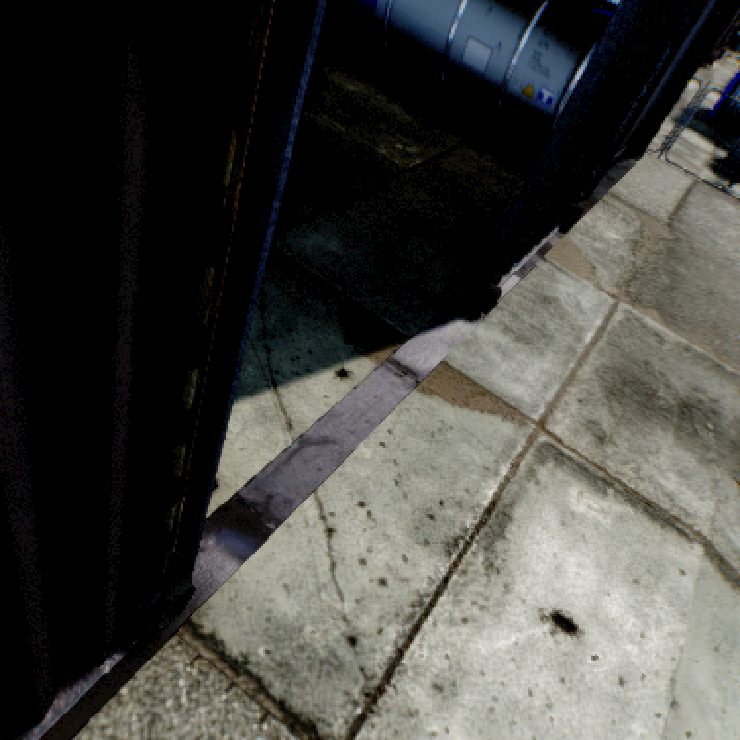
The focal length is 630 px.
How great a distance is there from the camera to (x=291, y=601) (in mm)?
5006

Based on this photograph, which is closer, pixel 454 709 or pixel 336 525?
pixel 454 709

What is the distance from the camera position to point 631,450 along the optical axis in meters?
7.87

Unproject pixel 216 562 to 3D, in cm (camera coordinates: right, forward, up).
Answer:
(-125, 500, -159)

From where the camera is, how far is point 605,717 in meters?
5.12

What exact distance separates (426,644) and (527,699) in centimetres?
94

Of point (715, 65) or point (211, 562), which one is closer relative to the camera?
point (211, 562)

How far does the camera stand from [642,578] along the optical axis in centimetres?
639

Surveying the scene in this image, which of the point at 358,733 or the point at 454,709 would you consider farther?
the point at 454,709

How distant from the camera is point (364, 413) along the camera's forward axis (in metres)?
6.78

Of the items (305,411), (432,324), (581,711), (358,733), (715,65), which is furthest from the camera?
(715,65)

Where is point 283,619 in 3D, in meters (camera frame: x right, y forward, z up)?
(-0.69, 4.88, -2.02)

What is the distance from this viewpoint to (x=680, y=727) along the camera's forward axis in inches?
209

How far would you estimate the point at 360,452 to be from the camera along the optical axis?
6420 mm

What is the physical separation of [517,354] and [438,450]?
96.4 inches

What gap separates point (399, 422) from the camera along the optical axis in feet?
22.7

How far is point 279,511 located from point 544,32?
11.8m

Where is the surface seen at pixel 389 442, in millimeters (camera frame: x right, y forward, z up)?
(208, 6655, -811)

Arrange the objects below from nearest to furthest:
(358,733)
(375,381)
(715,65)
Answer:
(358,733) < (375,381) < (715,65)

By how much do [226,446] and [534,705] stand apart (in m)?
3.55

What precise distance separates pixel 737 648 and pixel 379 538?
4051 mm

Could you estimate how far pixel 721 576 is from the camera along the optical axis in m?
6.90

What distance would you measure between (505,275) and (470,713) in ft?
21.9
